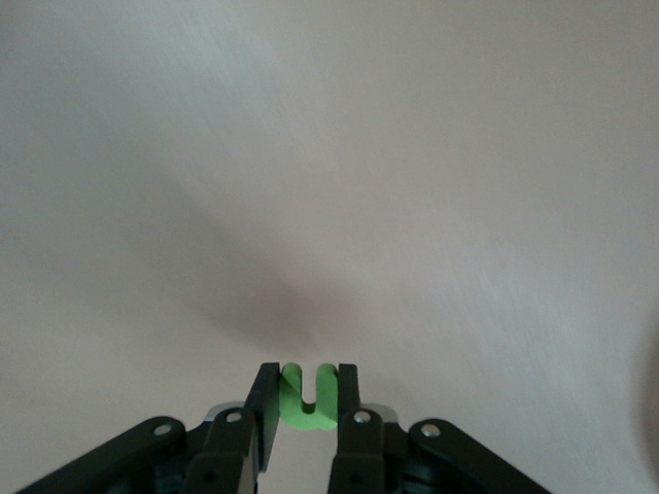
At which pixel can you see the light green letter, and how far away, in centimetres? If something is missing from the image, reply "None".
(292, 406), 15.2 cm
